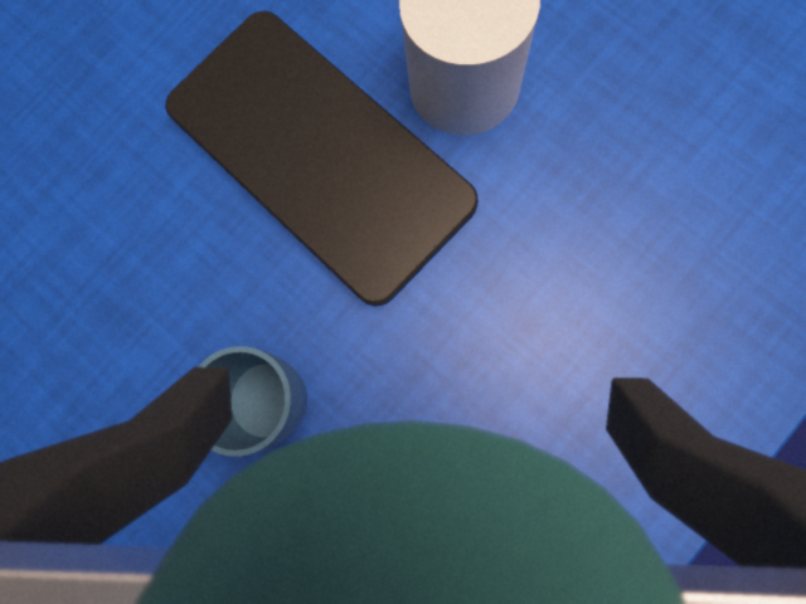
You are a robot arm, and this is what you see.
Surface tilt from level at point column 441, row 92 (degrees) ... 90 deg
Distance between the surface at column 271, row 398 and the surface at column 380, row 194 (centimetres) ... 11.1 cm
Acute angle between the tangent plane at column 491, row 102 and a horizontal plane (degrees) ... 90 deg
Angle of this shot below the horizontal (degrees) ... 79 deg
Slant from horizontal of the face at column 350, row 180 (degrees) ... 0 deg
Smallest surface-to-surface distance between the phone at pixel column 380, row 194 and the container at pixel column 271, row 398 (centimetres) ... 4.5 cm
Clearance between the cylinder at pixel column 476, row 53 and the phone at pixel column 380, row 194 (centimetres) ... 1.1 cm
